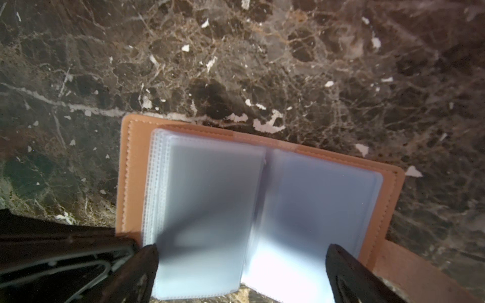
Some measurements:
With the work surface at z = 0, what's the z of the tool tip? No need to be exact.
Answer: The drop is 3 cm.
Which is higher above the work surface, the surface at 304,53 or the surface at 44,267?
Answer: The surface at 44,267 is higher.
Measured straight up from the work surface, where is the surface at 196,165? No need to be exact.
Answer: Its height is 4 cm.
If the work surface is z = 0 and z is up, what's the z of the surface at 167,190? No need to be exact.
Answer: Its height is 4 cm.
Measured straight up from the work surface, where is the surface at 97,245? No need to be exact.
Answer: Its height is 6 cm.
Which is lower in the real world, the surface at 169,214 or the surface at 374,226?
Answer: It's the surface at 374,226.
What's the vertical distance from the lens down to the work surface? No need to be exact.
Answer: It's 12 cm up.
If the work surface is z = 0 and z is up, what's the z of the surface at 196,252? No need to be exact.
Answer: It's 3 cm up.
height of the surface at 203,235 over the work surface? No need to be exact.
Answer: It's 3 cm up.
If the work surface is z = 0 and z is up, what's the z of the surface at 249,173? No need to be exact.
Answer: Its height is 2 cm.
